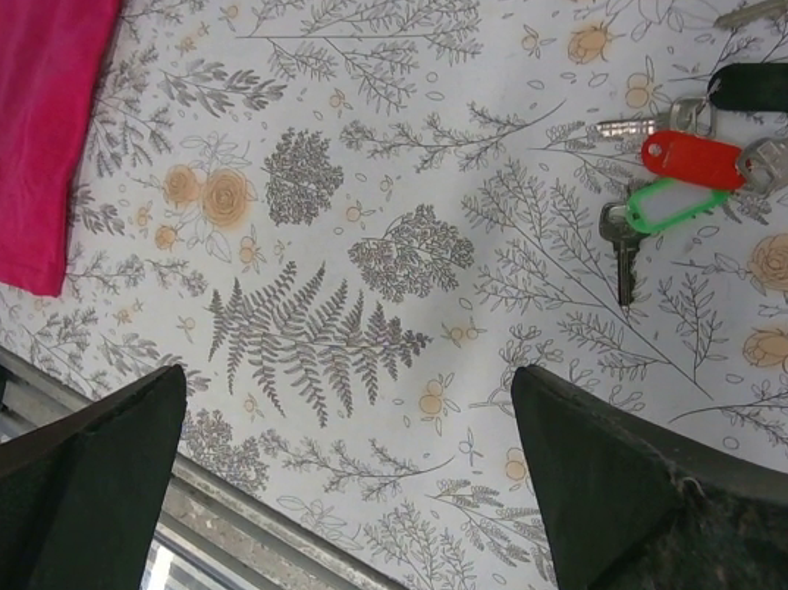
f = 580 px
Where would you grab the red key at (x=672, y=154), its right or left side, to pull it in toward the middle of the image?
left
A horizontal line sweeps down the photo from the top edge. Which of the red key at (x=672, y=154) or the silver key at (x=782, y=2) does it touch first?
the silver key
